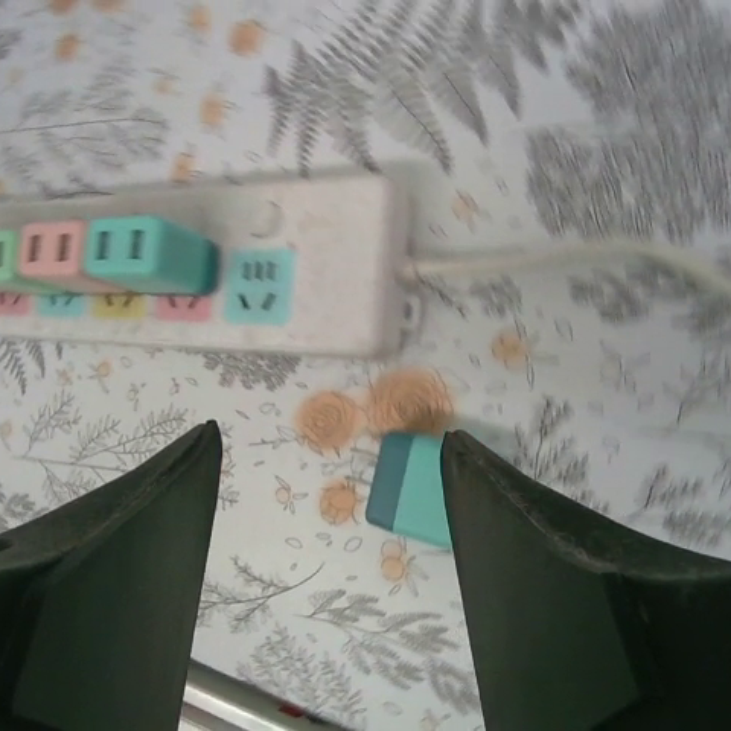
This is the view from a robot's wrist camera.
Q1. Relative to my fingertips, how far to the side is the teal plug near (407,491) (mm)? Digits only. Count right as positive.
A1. +30

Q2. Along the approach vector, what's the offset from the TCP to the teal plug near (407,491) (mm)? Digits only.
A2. 35

